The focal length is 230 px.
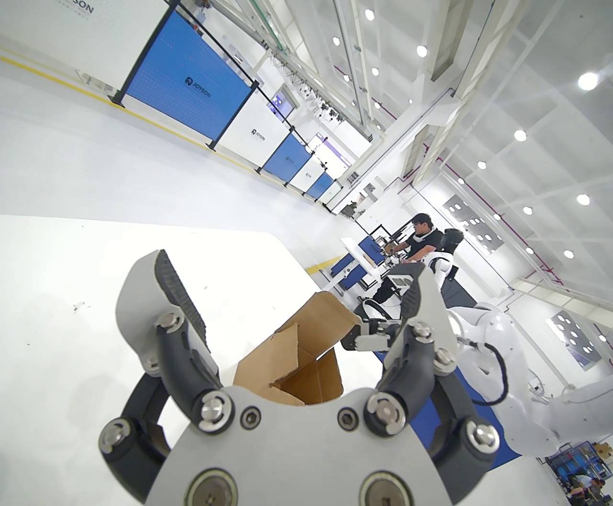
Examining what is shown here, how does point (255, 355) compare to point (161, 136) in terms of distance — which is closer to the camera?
point (255, 355)

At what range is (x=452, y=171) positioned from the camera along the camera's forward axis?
5.928 m

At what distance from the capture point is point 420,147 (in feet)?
19.173

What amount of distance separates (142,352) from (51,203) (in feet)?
4.878

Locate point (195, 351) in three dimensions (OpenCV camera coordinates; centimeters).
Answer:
(-3.4, 3.0, 7.4)

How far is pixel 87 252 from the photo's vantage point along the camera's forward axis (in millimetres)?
276

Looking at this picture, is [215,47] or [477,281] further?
[477,281]

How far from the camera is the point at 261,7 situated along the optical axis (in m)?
4.351

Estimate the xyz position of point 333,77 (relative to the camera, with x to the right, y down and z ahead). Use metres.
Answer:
(0.920, -4.746, 5.830)

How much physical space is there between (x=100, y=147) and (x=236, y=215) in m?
1.244

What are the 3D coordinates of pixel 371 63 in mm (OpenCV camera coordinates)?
(1667, -4477, 5015)

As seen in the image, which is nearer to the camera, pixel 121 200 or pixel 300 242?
pixel 121 200

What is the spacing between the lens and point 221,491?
0.151 ft

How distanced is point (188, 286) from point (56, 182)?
1.386 meters

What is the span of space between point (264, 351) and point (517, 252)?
25.996 ft

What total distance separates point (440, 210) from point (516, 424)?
6.881 metres

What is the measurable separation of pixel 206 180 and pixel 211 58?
1.468m

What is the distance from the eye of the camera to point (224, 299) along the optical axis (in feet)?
1.311

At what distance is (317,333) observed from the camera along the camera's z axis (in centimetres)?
29.8

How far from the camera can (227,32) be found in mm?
4220

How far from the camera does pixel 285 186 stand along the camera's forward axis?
558.2 centimetres

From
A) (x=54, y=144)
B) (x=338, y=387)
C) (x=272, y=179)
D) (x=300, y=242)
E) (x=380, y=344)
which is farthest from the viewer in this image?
(x=272, y=179)

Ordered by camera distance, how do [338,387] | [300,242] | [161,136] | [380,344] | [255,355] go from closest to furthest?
[338,387] → [255,355] → [380,344] → [161,136] → [300,242]
